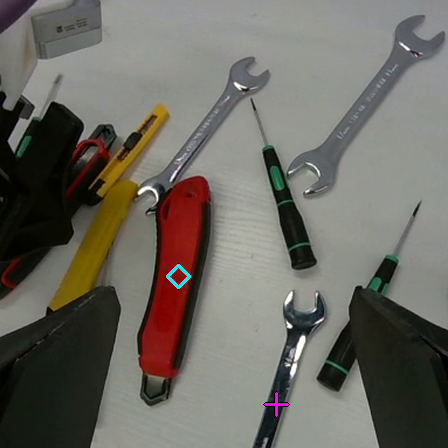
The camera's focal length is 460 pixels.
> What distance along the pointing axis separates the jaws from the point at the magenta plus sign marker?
Around 2.8 cm forward.
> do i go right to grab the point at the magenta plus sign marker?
yes
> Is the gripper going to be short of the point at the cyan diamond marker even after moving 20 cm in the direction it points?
no
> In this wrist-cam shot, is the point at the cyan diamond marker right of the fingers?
no
